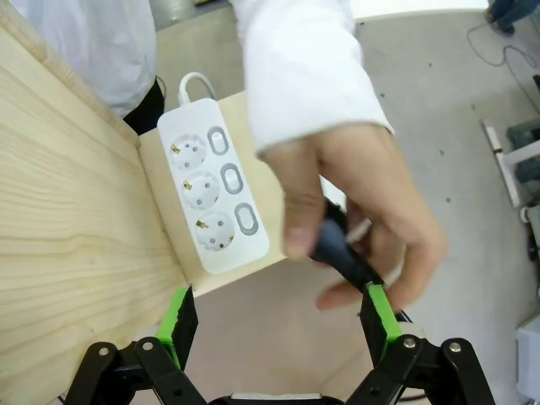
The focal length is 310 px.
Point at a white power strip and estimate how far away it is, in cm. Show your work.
Position in the image: (229, 236)
Edge pixels: (179, 197), (243, 173)
Span in the image = √((243 - 179)² + (197 - 173)²) = 68 px
Real span ≈ 6.8 cm
Distance from the camera = focal length × real span / span in the image = 310 × 6.8 / 68 = 31.0 cm
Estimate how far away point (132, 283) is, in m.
0.186
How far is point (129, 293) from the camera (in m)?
0.176
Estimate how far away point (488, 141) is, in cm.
141.5
